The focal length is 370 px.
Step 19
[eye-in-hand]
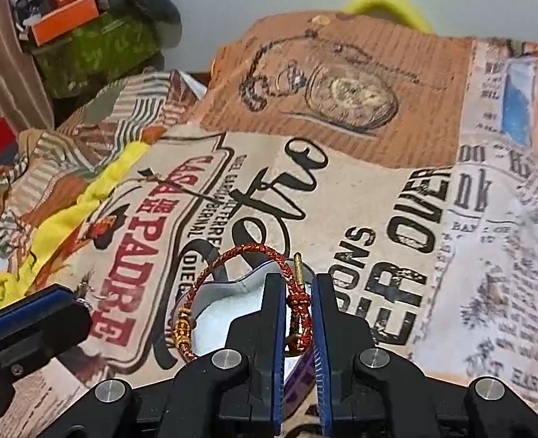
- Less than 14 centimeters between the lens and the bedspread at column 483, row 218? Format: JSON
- {"estimate": false}
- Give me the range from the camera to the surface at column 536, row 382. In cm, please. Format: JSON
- {"estimate_cm": 16.9}
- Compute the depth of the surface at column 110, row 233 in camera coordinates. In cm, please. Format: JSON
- {"estimate_cm": 32.9}
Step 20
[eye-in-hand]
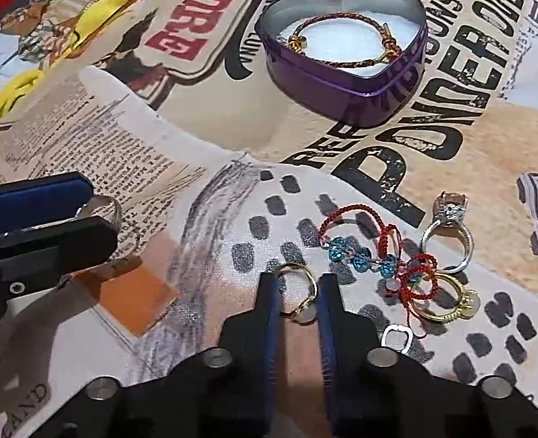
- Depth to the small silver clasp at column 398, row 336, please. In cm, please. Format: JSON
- {"estimate_cm": 11.6}
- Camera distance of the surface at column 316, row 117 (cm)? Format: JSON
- {"estimate_cm": 20.1}
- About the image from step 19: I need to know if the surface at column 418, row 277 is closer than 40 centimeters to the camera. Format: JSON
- {"estimate": true}
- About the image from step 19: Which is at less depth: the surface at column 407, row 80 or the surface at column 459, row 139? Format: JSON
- {"estimate": "surface at column 459, row 139"}
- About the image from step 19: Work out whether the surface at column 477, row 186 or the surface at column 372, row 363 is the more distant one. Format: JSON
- {"estimate": "surface at column 477, row 186"}
